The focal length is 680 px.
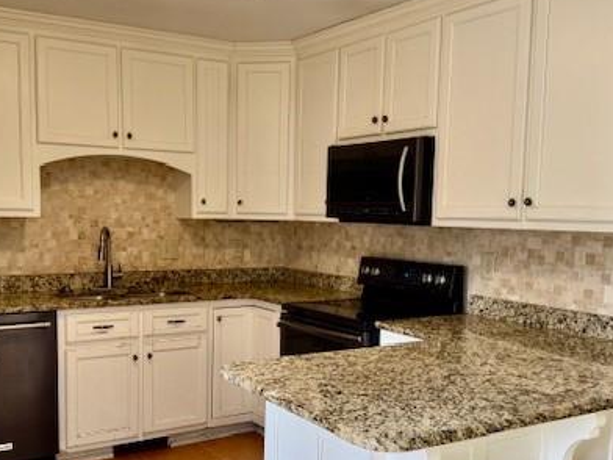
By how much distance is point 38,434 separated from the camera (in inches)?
132

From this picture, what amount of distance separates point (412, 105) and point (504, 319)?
1082 mm

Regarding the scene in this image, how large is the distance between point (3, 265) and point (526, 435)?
2.94 m

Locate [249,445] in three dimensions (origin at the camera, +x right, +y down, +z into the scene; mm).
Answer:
(-332, 1249, 3895)

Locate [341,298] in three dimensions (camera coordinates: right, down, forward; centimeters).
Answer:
(20, 39, 394)

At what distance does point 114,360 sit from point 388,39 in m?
2.14

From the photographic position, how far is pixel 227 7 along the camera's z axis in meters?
3.38

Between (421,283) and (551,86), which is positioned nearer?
(551,86)

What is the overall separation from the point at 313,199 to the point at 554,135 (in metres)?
1.58

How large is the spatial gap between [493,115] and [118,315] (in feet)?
6.85

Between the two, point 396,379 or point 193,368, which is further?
point 193,368

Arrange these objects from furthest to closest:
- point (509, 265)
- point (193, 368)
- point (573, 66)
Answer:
1. point (193, 368)
2. point (509, 265)
3. point (573, 66)

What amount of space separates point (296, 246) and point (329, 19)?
5.28 ft

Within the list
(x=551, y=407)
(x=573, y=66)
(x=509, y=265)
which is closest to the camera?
(x=551, y=407)

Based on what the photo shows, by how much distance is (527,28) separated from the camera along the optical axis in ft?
9.02

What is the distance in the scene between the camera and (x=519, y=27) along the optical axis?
278cm

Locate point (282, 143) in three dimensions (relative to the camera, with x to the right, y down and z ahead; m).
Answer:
(-0.15, -0.51, 4.11)

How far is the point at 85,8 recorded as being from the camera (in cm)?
343

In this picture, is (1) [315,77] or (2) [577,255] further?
(1) [315,77]

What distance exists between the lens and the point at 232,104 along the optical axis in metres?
4.16

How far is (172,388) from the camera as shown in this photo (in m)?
3.74

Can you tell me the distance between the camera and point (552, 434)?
204 centimetres

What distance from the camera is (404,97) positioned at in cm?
332
